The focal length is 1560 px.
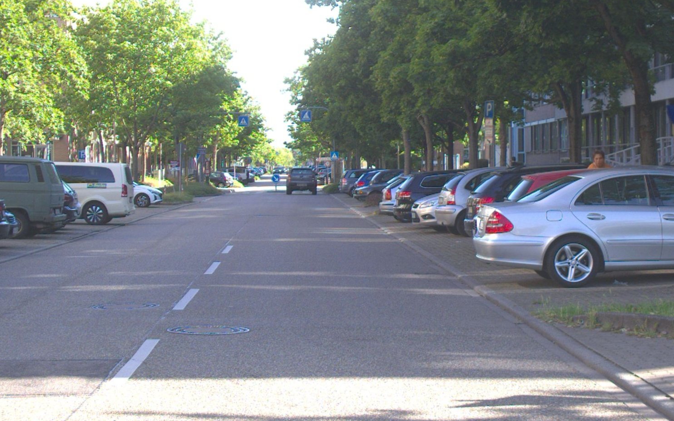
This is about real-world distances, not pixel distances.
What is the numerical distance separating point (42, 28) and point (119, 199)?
2415cm

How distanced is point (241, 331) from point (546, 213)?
233 inches

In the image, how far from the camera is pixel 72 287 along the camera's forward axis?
20.8m

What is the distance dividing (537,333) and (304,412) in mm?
5640

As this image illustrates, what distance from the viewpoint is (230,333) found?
48.3 ft

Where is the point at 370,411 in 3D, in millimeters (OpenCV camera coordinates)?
(210, 1268, 9903)

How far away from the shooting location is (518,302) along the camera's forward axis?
1811cm

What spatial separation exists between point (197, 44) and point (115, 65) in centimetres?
452

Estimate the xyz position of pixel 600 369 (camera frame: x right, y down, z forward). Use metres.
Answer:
(2.07, 1.25, 12.32)

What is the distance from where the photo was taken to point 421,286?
826 inches

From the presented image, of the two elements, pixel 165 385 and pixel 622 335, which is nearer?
pixel 165 385

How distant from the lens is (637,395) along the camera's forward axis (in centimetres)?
1095

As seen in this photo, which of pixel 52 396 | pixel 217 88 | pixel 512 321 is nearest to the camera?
pixel 52 396

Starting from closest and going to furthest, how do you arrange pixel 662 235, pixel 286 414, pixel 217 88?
pixel 286 414, pixel 662 235, pixel 217 88

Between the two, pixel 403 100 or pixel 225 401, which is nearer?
pixel 225 401

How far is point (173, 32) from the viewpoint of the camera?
253 feet

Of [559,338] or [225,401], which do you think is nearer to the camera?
[225,401]

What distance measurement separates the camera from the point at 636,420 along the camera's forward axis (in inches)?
387

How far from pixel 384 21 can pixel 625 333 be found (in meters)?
38.4

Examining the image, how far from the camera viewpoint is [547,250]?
19345 mm

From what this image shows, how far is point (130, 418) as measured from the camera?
31.5ft

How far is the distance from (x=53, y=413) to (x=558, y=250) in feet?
34.9

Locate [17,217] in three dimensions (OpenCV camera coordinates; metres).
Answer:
(-6.08, 0.13, 29.61)
